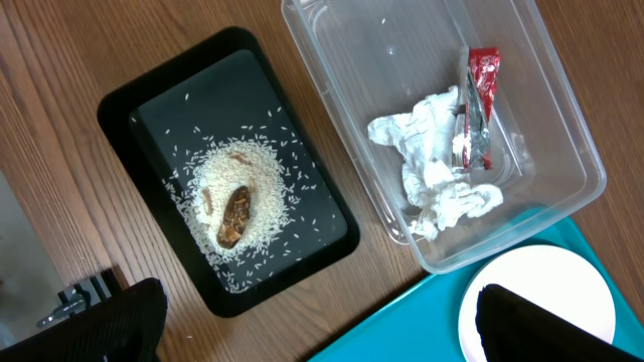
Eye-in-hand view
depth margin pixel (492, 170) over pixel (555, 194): 5.9 cm
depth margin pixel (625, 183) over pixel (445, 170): 6.4 cm
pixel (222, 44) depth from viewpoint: 35.4 cm
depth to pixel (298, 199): 38.3 cm
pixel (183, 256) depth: 36.5 cm
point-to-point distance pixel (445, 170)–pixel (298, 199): 16.5 cm
